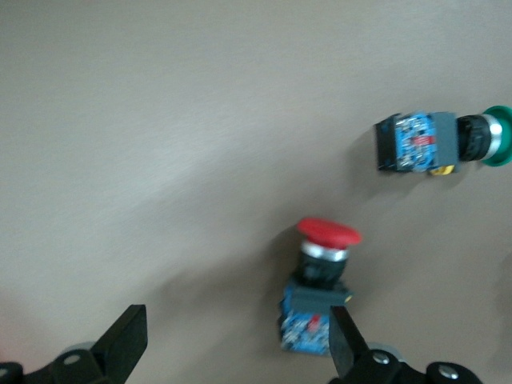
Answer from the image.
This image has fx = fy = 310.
Aligning with the red button near column 319, row 280. Lateral correction? Vertical correction (mm)? No need to be exact.
47 mm to the right, 9 mm up
How far to go forward till I'm level with the red button near column 319, row 280 (mm)? No need to be exact.
23 mm
